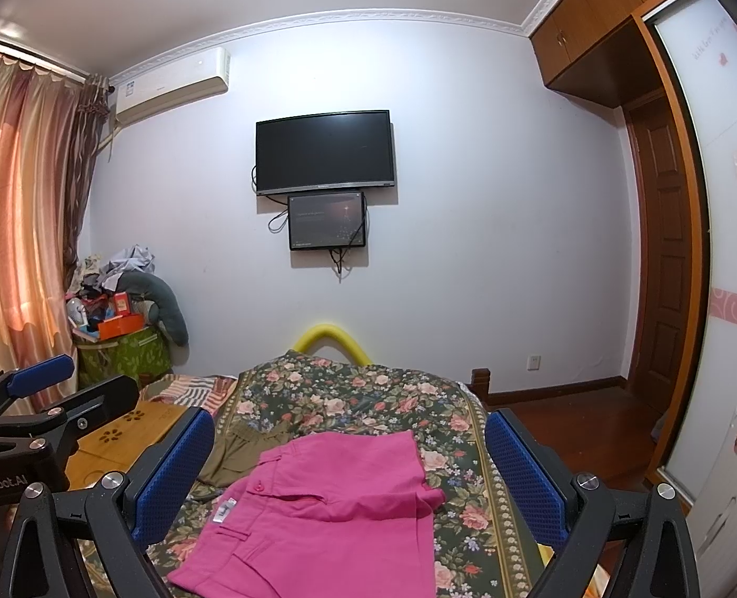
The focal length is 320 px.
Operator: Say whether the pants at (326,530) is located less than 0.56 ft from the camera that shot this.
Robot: no
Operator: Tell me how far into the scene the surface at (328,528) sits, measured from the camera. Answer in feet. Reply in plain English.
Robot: The camera's distance to the surface at (328,528) comes out to 1.3 ft.
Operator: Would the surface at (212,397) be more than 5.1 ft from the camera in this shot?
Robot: no
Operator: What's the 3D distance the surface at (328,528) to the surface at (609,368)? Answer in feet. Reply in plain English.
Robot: Measured point to point, the surface at (328,528) and the surface at (609,368) are 7.7 ft apart.
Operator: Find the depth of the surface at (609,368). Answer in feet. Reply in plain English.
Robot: The image puts the surface at (609,368) at a depth of 6.1 ft.
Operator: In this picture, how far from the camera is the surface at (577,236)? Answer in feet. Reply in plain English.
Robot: The distance between the lens and the surface at (577,236) is 5.6 ft.
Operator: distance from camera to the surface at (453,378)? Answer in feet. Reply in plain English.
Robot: The depth of the surface at (453,378) is 6.0 ft.
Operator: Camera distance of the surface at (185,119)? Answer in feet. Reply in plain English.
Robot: From where the picture was taken, the surface at (185,119) is about 5.2 ft away.
